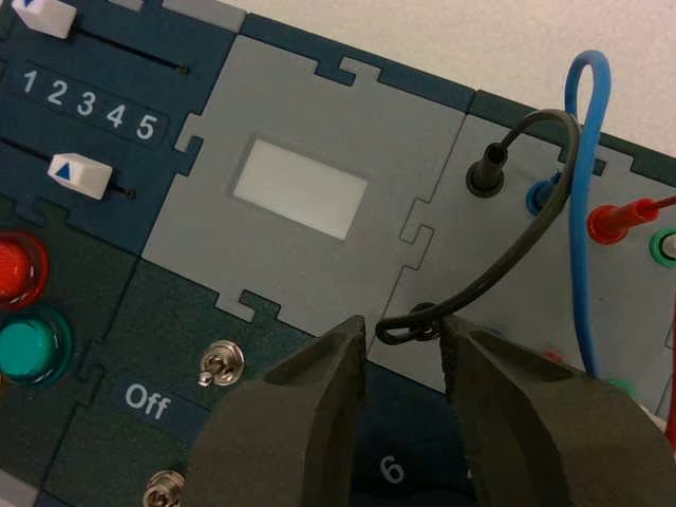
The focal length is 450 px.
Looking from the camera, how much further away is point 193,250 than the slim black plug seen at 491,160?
4.5 centimetres
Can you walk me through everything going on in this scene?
A dark gripper reaches in from the bottom and holds a loop of black cable over a board made of interlocking gray, navy and dark green panels. The board has sliders, push buttons, toggle switches and coloured sockets with cables plugged in. A pale surface shows beyond the board's upper edge.
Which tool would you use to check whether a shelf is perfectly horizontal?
A spirit level
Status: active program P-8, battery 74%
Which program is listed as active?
The active program is P-8.
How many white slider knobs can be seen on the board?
Two
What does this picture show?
It shows a gripper holding a black cable above a puzzle-like control board with sliders, buttons, switches and plugs.
